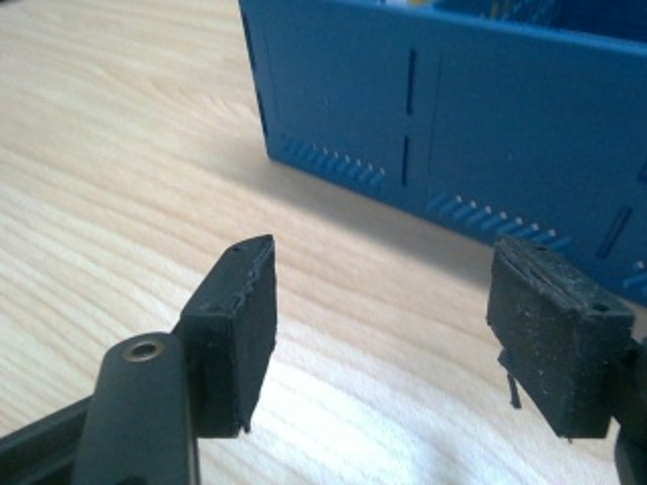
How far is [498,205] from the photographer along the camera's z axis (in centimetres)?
17.3

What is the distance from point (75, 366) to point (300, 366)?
0.08 metres

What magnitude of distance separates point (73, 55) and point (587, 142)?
1.294 ft

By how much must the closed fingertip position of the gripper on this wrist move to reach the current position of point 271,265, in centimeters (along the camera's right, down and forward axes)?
(-2.6, -0.1, -1.6)

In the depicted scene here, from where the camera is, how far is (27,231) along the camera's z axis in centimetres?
21.6

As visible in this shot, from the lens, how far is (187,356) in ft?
0.23

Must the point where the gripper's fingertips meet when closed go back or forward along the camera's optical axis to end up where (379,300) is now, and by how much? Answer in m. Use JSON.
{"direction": "forward", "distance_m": 0.060}

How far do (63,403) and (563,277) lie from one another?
158 mm

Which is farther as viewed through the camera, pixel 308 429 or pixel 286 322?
pixel 286 322

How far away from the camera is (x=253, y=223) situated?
0.21m

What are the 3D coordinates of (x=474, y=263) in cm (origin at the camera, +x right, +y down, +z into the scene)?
(6.3, 0.9, 18.1)

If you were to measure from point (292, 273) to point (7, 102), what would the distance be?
0.27m

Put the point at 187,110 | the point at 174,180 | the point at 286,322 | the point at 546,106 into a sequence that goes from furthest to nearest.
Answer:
the point at 187,110
the point at 174,180
the point at 286,322
the point at 546,106

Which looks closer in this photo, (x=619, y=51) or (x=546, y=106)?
(x=619, y=51)

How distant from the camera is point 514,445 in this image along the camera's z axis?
0.425 feet

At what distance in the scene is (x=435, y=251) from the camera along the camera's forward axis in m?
0.19

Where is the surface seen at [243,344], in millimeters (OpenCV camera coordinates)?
(-13, 17, 74)

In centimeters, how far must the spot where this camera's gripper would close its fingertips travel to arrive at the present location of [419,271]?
7.3

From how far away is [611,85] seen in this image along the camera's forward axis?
122 millimetres

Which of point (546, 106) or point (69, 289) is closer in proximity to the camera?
point (546, 106)

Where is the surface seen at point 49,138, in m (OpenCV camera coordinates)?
(-0.167, -0.064, 0.277)

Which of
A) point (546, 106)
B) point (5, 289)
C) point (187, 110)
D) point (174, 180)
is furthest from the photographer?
point (187, 110)

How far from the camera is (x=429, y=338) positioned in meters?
0.16

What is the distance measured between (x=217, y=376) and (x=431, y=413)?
3.58 inches

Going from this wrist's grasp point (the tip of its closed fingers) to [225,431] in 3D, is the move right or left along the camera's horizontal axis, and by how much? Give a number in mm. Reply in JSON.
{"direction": "left", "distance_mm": 31}

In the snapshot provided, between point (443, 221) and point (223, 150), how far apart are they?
5.23 inches

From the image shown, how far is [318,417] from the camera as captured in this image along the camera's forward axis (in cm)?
14.1
